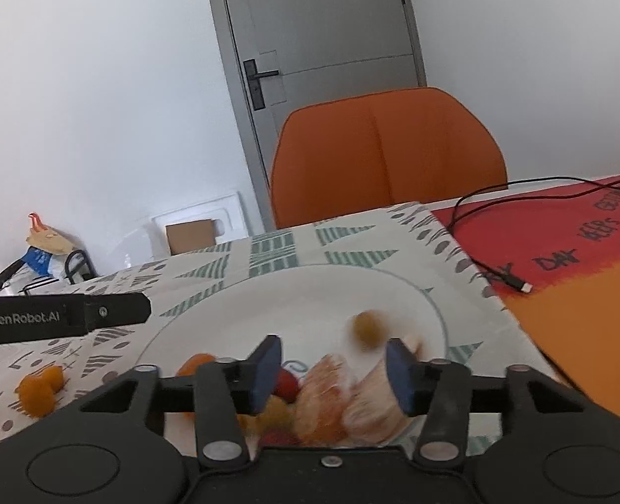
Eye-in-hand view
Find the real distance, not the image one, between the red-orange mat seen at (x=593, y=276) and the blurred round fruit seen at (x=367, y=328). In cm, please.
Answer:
~21.8 cm
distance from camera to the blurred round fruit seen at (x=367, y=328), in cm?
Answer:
~24.9 cm
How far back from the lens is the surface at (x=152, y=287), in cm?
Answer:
~42.9 cm
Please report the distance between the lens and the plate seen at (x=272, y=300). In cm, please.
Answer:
~29.8 cm
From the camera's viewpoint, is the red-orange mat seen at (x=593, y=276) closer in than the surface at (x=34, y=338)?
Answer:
no
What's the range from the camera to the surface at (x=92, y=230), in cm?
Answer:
~171.0 cm
